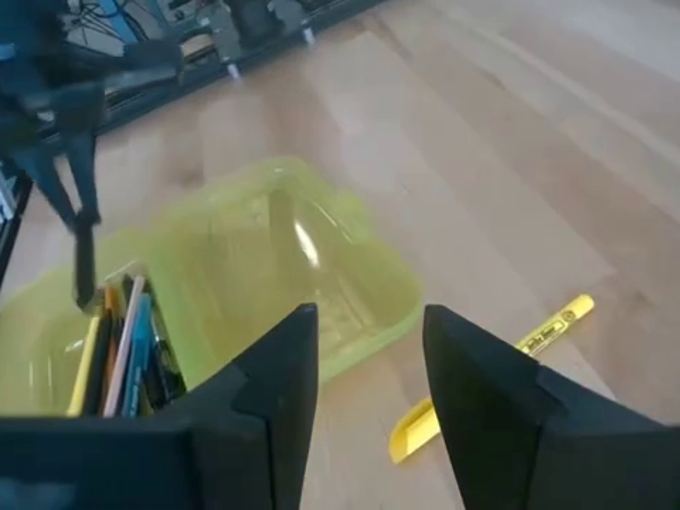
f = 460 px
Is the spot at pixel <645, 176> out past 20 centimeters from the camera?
Yes.
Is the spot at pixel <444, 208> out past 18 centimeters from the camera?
Yes.
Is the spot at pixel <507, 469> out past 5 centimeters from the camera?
Yes.
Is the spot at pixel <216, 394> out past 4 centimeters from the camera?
Yes.
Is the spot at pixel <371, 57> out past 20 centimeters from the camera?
Yes.
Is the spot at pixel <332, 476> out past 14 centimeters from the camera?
Yes.
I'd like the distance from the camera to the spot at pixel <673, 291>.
Roughly 24.9 centimeters.
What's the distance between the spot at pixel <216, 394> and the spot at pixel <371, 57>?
Roughly 51.7 centimeters.
